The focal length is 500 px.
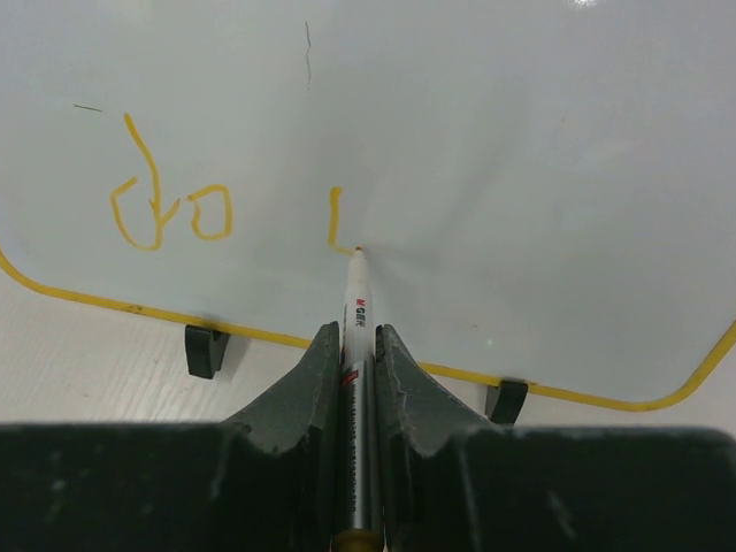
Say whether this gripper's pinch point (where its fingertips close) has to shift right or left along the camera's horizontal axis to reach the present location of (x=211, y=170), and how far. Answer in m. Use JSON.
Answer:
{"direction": "left", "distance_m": 0.063}

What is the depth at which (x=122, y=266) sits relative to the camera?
0.807ft

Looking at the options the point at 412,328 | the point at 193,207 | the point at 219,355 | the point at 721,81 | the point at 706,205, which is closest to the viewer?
the point at 721,81

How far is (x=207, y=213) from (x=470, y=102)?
0.12 meters

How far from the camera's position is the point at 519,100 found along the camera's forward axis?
6.84 inches

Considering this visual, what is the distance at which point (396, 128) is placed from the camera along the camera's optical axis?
186mm

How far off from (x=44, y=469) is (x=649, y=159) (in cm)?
20.0

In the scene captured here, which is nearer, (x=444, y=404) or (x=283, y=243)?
(x=444, y=404)

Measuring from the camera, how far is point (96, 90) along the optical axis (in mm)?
194

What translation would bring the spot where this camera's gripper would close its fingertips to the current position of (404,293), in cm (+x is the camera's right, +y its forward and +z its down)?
(1.9, 8.1, -0.9)

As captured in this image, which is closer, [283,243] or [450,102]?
[450,102]

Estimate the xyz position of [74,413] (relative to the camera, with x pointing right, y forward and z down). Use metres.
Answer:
(-0.154, 0.258, 0.072)

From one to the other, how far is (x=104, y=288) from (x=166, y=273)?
0.04 m

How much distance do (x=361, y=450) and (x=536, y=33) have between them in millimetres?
141

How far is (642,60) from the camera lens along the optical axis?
0.16 meters

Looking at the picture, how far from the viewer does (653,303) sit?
0.705 ft

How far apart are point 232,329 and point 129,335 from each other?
63mm

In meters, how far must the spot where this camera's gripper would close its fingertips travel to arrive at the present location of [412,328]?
0.10

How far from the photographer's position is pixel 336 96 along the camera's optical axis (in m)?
0.18

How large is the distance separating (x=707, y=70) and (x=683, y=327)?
11.2cm

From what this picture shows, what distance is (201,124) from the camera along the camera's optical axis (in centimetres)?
19.6

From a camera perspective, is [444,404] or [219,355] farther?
[219,355]

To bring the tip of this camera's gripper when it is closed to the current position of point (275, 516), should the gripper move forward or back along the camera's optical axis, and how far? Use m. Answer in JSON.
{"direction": "back", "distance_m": 0.096}

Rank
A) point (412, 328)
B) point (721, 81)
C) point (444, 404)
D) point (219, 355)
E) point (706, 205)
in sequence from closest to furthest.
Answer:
point (444, 404)
point (721, 81)
point (706, 205)
point (412, 328)
point (219, 355)

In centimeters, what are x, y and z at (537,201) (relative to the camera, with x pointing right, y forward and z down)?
(6.7, 19.5, -2.9)

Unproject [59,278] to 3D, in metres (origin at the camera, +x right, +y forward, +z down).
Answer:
(-0.162, 0.257, 0.002)

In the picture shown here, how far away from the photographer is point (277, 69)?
7.07 inches
